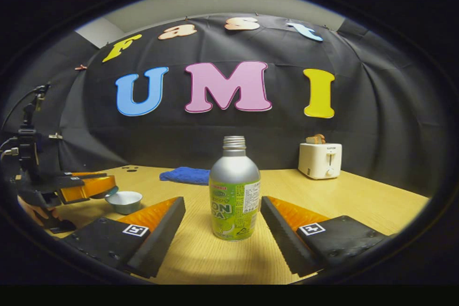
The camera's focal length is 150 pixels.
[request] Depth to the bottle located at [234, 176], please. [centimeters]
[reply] From the lens, the bottle located at [234, 176] is about 16.8 cm away.
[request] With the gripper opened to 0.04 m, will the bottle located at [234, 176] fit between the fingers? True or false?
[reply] False.
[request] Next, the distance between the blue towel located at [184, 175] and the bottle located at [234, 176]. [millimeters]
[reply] The distance from the blue towel located at [184, 175] to the bottle located at [234, 176] is 418 mm.
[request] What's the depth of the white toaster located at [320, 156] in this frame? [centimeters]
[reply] From the viewpoint of this photo, the white toaster located at [320, 156] is 47.5 cm away.
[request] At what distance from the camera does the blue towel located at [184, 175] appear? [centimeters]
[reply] The blue towel located at [184, 175] has a depth from the camera of 54.5 cm.
